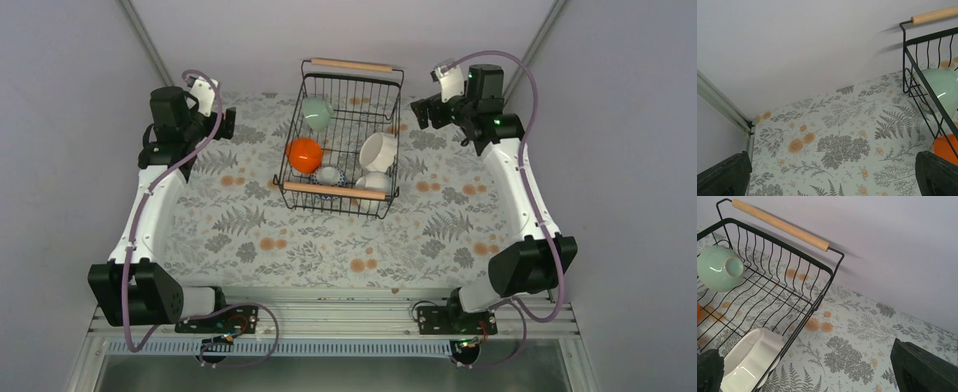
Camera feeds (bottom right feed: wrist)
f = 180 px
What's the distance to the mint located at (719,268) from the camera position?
0.403 meters
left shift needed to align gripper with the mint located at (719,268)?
Yes
